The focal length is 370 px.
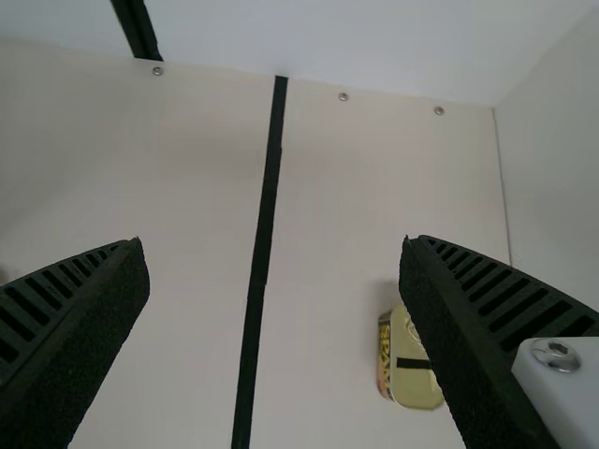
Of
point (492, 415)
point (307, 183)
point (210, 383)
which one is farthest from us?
point (307, 183)

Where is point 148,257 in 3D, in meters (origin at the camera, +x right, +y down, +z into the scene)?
(-0.171, 0.038, 0.414)

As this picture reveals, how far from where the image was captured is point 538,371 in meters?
0.06

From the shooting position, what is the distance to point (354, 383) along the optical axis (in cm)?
39.5

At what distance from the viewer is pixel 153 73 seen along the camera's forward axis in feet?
1.63

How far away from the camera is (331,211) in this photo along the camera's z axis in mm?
458

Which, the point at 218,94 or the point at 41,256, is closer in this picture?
the point at 41,256

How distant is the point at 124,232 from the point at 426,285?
1.318 feet

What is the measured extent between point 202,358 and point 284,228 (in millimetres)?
170

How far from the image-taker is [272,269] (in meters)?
0.43

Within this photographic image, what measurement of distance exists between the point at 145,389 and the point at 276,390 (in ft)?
0.44

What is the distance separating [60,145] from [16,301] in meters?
0.45

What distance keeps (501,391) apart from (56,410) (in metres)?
0.08

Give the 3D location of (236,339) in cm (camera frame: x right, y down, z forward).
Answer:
(-6.9, 12.4, 39.6)

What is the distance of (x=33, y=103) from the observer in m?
0.46

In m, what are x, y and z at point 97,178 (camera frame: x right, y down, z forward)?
(-0.243, -0.055, 0.438)

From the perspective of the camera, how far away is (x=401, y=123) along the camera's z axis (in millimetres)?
513

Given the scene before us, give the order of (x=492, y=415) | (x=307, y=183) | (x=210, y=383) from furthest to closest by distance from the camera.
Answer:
(x=307, y=183), (x=210, y=383), (x=492, y=415)

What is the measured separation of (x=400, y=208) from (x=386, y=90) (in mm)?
181

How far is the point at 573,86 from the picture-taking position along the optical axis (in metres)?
0.40

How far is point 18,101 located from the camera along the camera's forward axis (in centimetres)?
46.0

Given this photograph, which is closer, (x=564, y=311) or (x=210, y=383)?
(x=564, y=311)

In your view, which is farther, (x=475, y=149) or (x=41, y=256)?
(x=475, y=149)
